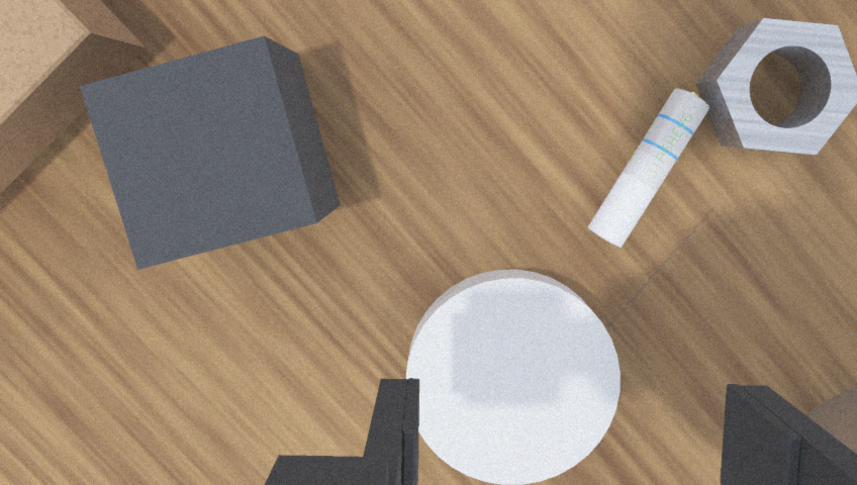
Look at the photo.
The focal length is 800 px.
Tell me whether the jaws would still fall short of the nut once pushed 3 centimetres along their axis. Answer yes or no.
Yes.

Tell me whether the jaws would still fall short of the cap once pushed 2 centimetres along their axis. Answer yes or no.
Yes.

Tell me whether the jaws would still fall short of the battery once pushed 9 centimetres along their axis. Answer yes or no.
No.

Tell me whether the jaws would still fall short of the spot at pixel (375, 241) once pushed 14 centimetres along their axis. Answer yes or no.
No.

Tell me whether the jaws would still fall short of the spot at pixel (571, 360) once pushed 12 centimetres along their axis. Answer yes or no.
No.

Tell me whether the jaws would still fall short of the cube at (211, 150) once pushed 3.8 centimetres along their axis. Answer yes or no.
No.

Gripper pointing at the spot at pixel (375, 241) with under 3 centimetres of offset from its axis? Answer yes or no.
No.

